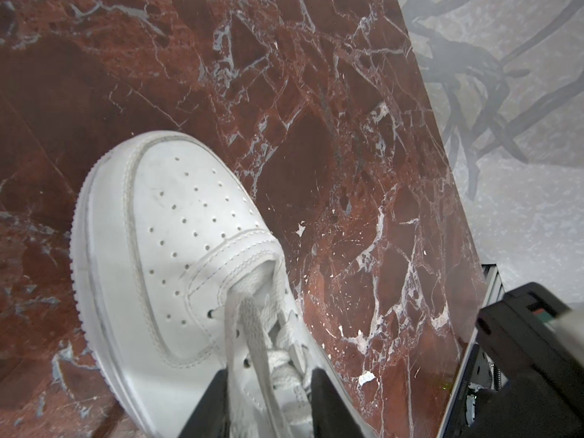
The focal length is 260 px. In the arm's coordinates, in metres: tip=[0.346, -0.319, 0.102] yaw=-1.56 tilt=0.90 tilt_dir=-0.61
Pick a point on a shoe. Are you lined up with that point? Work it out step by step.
Shoe: at (188, 305)
Going straight down, the gripper lands at: (182, 348)
Error right in the image: about -0.020 m, ignoring height (the point only appears right of the landing spot because of the viewpoint)
Error up in the image: about 0.026 m
Image right, in the arm's axes = (cos(yaw), sin(yaw)) = (cos(-1.56), sin(-1.56)) = (0.011, -1.000)
Image up, in the arm's axes = (-sin(yaw), cos(yaw)) = (1.000, 0.011)
Move = error right * image right + error up * image up = -0.020 * (0.011, -1.000) + 0.026 * (1.000, 0.011) = (0.026, 0.020) m
New position = tip + move = (0.346, -0.319) + (0.026, 0.020) = (0.372, -0.299) m
Length of the move = sqrt(0.026^2 + 0.020^2) = 0.033 m
Lined up (within 0.02 m)? 0.033 >= 0.02, so no
